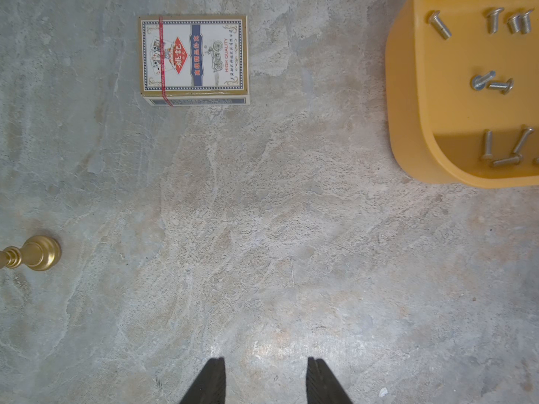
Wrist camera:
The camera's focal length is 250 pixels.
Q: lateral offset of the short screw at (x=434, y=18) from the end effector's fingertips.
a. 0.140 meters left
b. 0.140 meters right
b
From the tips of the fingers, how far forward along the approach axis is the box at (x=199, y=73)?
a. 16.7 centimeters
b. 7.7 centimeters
a
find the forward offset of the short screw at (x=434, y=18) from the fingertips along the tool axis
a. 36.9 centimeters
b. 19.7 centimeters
b
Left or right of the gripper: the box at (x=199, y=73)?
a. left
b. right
a
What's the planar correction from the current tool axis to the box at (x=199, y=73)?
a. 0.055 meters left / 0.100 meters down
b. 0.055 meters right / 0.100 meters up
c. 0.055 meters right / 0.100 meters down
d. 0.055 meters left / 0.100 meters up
d
